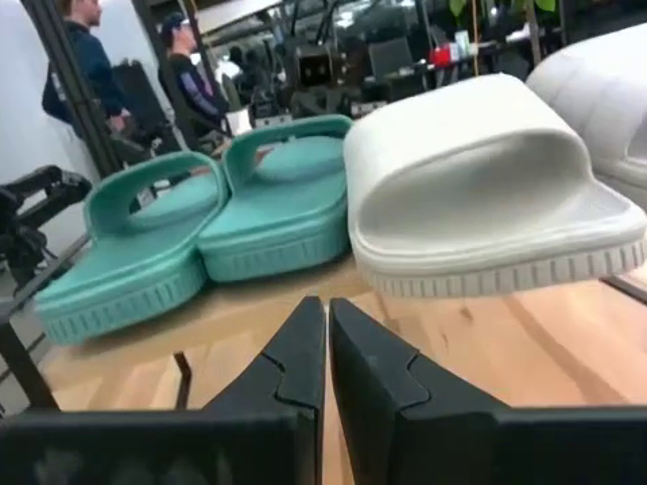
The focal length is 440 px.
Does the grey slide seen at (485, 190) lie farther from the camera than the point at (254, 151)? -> no
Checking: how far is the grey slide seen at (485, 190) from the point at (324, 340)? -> 5.2 inches
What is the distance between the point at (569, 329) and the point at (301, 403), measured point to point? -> 14.1 inches
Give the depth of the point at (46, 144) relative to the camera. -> 134.6 inches
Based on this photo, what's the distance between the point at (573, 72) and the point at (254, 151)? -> 8.4 inches
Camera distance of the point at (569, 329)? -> 14.0 inches
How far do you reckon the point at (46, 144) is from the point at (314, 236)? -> 157.9 inches
